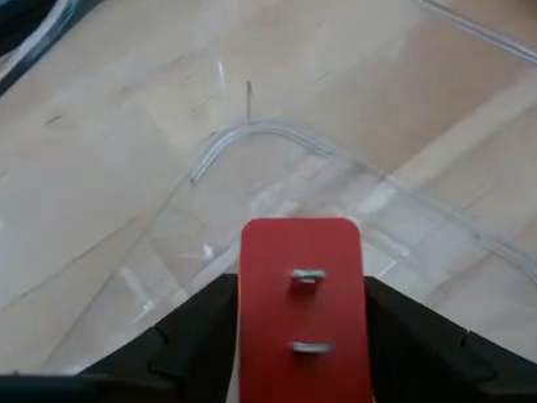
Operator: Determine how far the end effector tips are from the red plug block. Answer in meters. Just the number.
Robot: 0.021
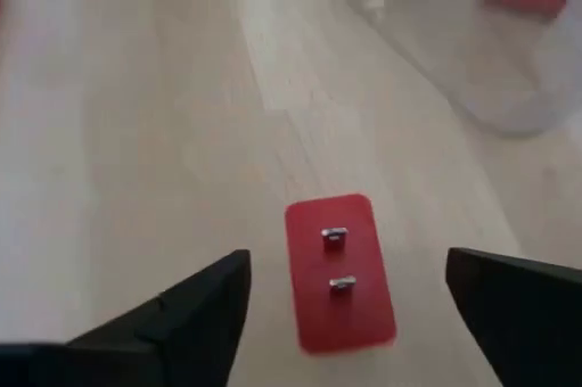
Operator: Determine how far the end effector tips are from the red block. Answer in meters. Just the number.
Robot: 0.006
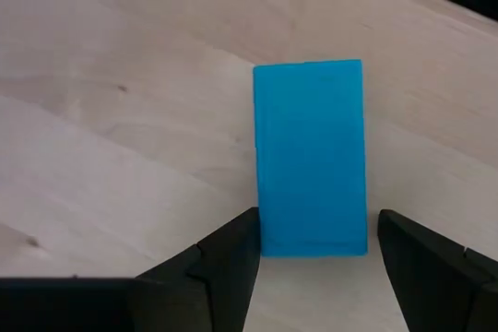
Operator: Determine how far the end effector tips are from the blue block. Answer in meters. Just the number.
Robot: 0.031
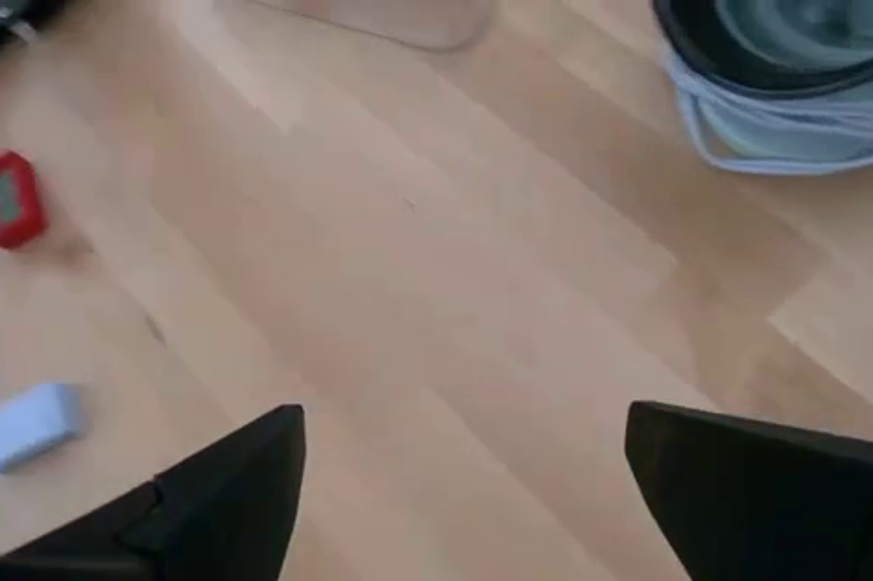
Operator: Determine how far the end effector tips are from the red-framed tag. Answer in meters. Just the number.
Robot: 0.432
